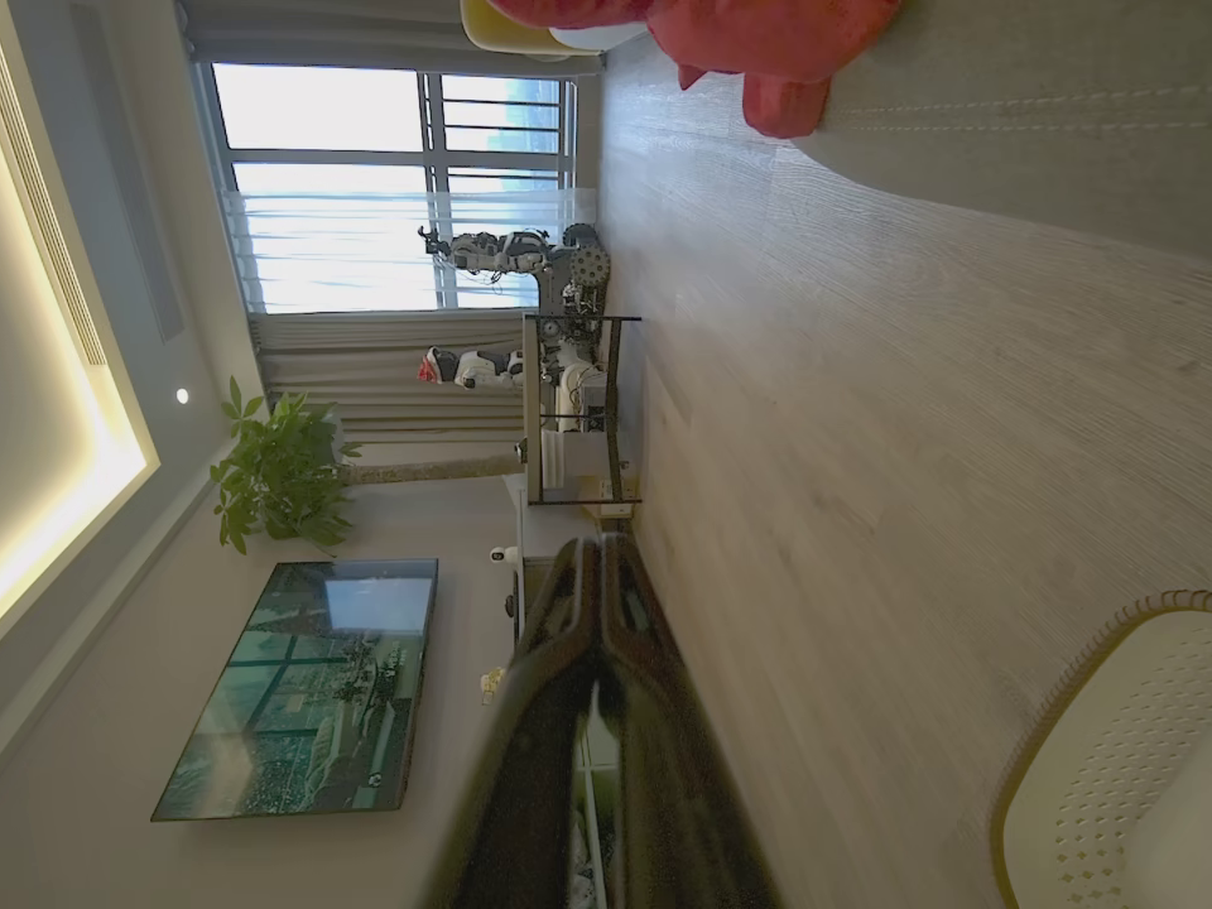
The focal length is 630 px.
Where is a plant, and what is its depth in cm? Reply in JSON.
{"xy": [277, 477], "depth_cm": 346.6}
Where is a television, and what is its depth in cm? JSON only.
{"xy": [299, 742], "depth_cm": 227.8}
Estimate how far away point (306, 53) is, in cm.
312.8
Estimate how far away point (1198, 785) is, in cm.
38.6
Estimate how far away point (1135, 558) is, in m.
0.50
